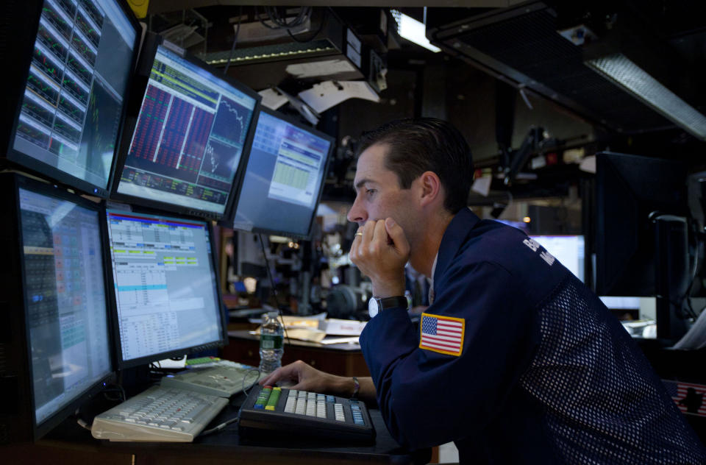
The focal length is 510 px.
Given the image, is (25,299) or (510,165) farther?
(510,165)

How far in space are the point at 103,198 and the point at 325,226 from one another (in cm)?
415

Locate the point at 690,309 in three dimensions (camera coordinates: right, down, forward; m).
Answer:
(1.38, 0.31, 2.07)

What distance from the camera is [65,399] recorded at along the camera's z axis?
80 cm

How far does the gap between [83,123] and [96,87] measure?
0.29 feet

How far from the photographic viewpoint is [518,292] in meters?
0.89

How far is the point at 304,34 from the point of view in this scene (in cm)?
193

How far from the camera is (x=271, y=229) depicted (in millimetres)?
1874

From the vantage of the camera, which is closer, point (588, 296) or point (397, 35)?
point (588, 296)

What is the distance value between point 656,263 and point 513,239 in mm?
1345

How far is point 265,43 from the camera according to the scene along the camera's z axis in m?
2.01

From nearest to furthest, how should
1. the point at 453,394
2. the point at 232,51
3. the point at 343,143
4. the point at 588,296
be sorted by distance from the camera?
the point at 453,394
the point at 588,296
the point at 232,51
the point at 343,143

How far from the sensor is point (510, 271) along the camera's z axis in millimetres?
905

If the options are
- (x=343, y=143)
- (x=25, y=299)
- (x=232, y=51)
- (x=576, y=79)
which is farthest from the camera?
(x=343, y=143)

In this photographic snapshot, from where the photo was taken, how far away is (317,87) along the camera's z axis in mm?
2354

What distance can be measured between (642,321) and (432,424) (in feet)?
8.48

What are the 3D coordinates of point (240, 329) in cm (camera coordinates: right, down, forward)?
(-61, 52, 275)

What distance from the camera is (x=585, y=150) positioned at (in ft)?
16.7

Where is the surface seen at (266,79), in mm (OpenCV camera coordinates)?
(-378, -672, 2219)

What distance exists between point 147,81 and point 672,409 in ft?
4.29

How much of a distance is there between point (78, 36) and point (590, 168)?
13.4 ft

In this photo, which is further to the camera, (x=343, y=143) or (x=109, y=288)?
(x=343, y=143)

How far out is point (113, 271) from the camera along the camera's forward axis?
1.07m
